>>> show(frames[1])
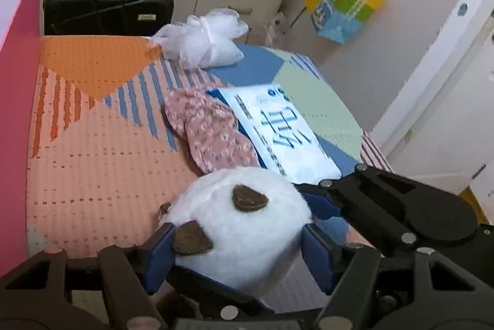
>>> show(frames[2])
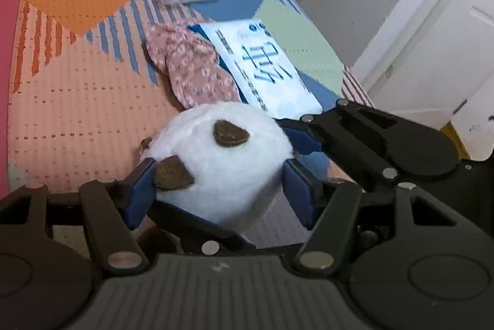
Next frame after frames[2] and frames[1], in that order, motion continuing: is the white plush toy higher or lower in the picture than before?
lower
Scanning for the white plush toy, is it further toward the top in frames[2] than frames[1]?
yes
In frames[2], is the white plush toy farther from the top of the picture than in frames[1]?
no
